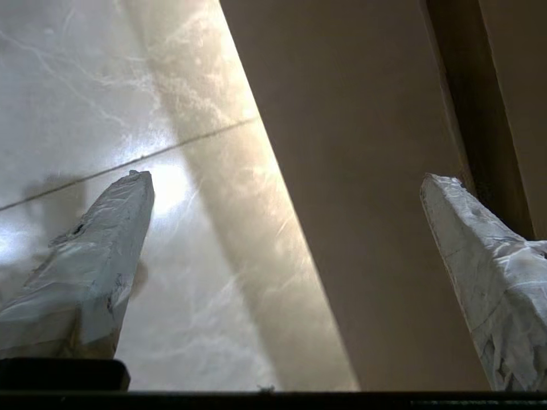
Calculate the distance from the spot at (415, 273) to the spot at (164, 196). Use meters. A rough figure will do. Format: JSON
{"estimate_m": 0.43}
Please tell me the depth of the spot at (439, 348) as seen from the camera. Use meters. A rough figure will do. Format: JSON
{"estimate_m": 0.32}
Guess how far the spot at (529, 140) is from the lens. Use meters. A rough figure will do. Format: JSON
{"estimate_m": 0.18}
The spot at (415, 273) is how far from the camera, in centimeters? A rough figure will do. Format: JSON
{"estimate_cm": 31}
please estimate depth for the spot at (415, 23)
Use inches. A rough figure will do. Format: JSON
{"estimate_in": 8}
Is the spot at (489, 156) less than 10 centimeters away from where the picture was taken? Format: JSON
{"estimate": false}
